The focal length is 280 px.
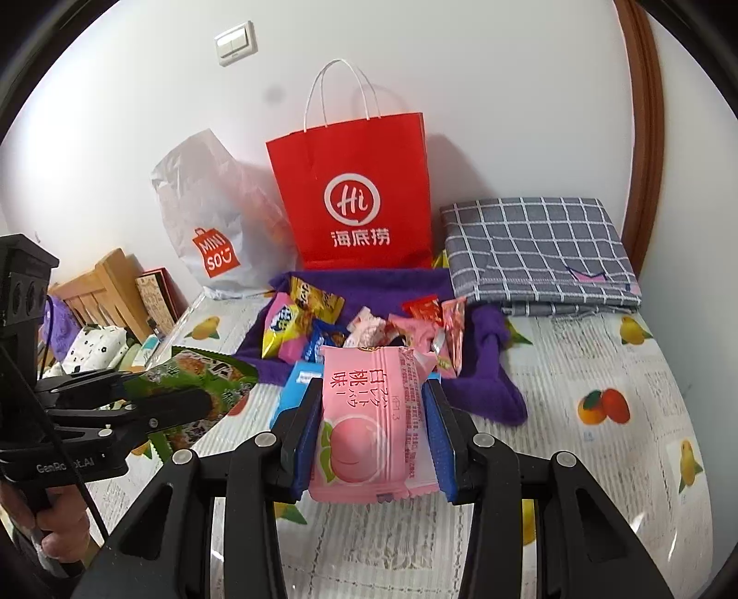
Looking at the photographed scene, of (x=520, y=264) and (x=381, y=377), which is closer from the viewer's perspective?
(x=381, y=377)

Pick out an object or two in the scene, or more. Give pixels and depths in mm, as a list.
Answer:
- pink peach-flavour snack packet (369, 423): 96 mm

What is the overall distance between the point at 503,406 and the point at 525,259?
0.240 meters

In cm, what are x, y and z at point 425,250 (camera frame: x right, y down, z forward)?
(8.1, -10.0, 43.9)

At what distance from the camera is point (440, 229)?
1.623 feet

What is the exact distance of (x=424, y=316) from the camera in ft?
1.232

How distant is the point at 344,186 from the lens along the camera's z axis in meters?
0.382

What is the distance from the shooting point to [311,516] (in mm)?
218

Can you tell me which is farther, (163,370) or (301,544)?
(301,544)

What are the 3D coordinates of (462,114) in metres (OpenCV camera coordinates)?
(0.152, -0.347, 0.388)

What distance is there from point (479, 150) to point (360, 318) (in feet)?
1.205

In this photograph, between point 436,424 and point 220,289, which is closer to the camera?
point 436,424

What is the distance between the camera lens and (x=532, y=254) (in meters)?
0.395

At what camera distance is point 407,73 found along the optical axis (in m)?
0.355

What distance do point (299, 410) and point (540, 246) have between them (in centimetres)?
46.2

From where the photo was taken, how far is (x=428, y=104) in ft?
1.272

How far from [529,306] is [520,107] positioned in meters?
0.357

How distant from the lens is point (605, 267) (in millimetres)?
363
